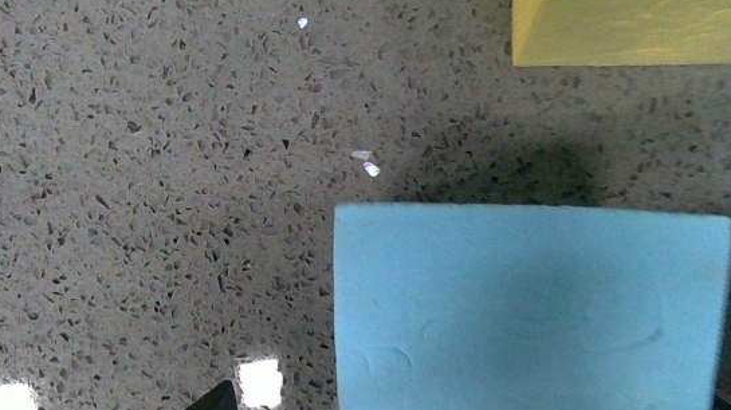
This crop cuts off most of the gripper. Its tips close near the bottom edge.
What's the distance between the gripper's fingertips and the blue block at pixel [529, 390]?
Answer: approx 2.9 cm
